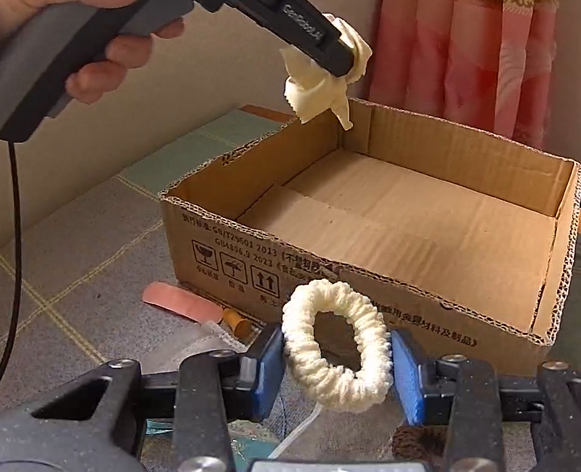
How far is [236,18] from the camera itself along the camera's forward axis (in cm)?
54.7

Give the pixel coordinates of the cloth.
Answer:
[316, 83]

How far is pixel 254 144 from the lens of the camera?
14.49 inches

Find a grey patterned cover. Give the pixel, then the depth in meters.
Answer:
(47, 275), 0.350 meters

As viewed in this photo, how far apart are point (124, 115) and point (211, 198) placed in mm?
211

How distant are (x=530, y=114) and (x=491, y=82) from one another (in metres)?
0.168

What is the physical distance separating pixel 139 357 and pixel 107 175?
26.7 cm

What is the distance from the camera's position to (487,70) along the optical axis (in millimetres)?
765

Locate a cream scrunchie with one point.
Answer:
(336, 354)

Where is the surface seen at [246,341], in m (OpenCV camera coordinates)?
(-0.030, 0.070, 0.301)

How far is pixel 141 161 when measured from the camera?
49.6 cm

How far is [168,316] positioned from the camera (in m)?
0.318

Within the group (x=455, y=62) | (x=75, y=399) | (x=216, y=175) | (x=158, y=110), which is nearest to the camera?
(x=75, y=399)

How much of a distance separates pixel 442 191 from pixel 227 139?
0.837 ft

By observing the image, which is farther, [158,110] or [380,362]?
[158,110]

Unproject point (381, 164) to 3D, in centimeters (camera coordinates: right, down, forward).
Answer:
(9.2, -7.4, 46.3)

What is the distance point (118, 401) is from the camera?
0.255ft

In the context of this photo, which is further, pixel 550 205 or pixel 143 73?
pixel 143 73

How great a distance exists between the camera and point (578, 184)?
1.059 feet

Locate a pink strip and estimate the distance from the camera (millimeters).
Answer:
(180, 299), 327 millimeters

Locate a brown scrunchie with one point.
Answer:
(416,441)

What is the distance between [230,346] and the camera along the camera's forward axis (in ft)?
0.961
